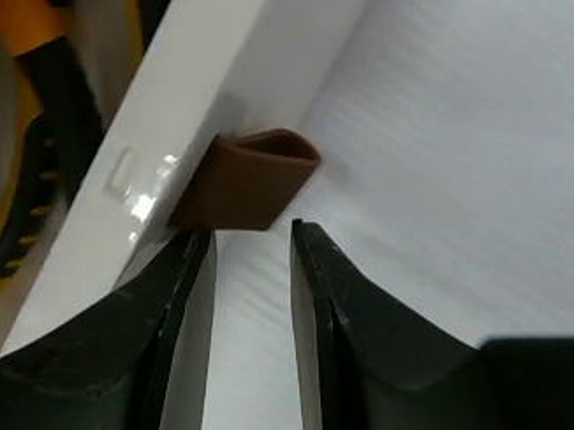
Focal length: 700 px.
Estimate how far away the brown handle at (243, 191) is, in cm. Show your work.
Real size ≈ 2.3 cm
Edges: (222, 229), (279, 128)
Size in the image = √((279 - 222)² + (229 - 128)²) = 116 px
Depth = focal length × real size / size in the image = 700 × 2.3 / 116 = 13.9 cm
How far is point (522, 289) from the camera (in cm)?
16.9
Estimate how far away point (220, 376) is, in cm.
20.1
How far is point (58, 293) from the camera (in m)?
0.126
